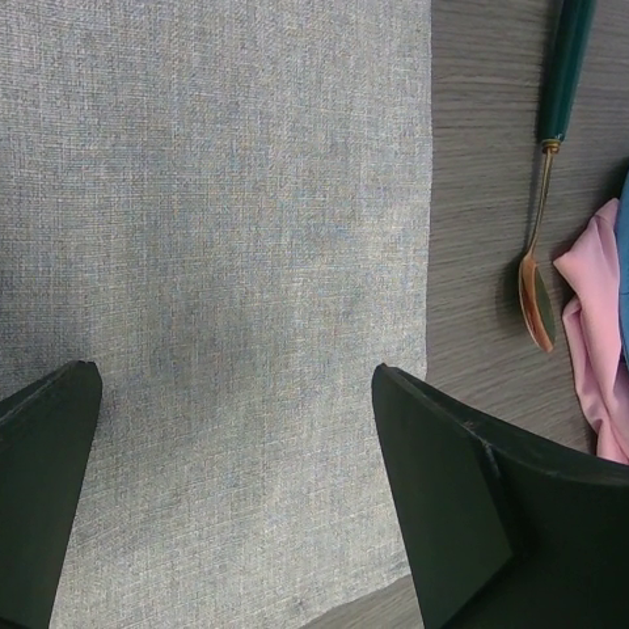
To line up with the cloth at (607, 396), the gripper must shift right.
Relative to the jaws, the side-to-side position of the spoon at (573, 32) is 16.0 centimetres right.
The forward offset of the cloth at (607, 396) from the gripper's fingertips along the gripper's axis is 6.2 centimetres.
